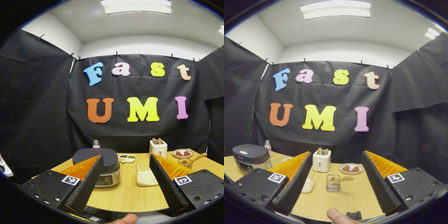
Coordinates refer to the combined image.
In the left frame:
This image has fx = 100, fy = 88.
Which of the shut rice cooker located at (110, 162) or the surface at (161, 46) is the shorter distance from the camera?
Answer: Of the shut rice cooker located at (110, 162) and the surface at (161, 46), nearest the camera position is the shut rice cooker located at (110, 162).
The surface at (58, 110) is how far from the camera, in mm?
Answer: The camera sees the surface at (58, 110) at a depth of 1004 mm.
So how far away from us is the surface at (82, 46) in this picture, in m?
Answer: The surface at (82, 46) is at a depth of 1.646 m.
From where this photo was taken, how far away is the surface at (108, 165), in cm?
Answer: Looking through the camera, the surface at (108, 165) is about 34.5 cm away.
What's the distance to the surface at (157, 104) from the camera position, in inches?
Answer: Along the camera's viewing axis, the surface at (157, 104) is 38.3 in out.
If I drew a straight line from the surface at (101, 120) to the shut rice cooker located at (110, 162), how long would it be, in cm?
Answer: The straight-line distance between the surface at (101, 120) and the shut rice cooker located at (110, 162) is 69.8 cm.
